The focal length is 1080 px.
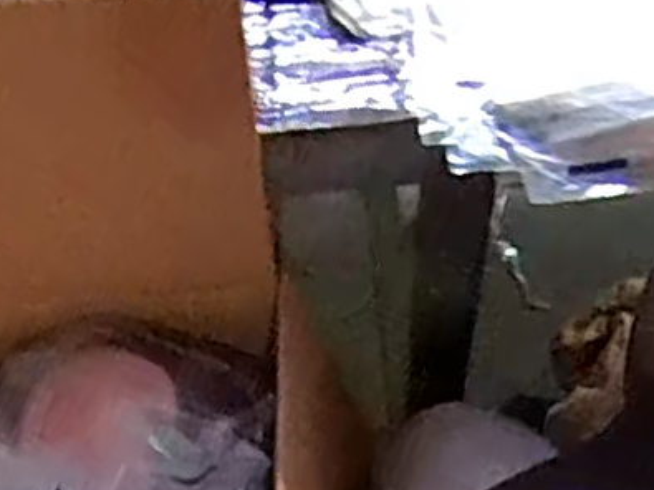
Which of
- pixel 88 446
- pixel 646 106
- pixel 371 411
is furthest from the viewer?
pixel 371 411

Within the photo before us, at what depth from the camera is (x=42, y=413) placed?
600 mm

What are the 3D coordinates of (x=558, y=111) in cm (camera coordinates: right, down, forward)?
(11.2, -6.5, 52.5)

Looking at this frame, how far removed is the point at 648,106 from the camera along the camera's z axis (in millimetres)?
525

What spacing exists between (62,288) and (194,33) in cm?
23.0

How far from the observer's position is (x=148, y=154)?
54.9cm

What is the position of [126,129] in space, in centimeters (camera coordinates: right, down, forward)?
(-10.0, -5.7, 53.5)

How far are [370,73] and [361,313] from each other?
0.503 feet

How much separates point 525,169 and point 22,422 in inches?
12.28

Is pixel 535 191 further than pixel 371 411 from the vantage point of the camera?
No

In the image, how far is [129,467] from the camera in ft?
1.872

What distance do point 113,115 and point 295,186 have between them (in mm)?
100

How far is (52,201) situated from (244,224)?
0.344ft

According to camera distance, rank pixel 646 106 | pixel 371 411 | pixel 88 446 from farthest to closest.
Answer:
pixel 371 411 → pixel 88 446 → pixel 646 106

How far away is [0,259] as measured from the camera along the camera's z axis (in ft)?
2.023

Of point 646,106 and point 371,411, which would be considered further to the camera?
point 371,411

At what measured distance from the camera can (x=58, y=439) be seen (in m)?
0.587

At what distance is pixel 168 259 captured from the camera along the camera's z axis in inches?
24.38

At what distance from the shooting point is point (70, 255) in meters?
0.616

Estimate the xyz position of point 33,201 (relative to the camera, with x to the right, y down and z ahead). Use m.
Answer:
(-0.160, -0.024, 0.585)

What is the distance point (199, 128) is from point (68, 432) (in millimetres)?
190

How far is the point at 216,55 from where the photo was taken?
47.7cm
